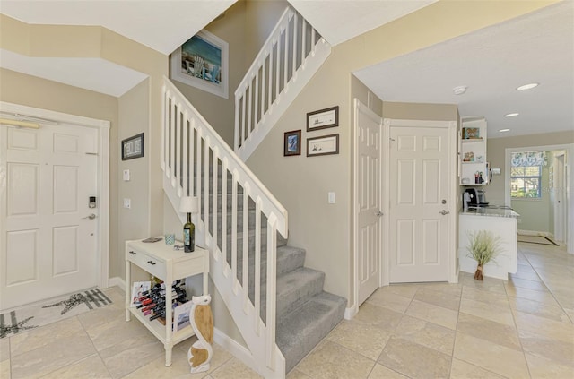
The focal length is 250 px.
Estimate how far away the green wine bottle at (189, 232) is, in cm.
194.0
